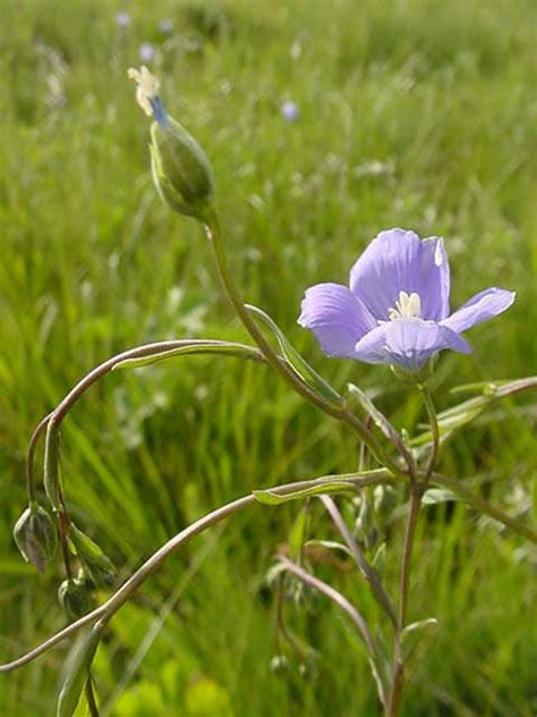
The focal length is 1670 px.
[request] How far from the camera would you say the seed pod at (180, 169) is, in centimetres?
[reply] Around 19.1 cm.
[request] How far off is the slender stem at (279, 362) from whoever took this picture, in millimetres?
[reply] Close to 196 mm.
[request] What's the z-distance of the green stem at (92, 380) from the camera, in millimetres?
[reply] Its depth is about 203 mm.
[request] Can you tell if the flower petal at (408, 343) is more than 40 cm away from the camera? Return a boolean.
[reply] false
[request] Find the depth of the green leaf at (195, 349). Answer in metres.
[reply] Somewhere near 0.197 m.
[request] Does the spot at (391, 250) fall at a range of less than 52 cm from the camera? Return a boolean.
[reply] true
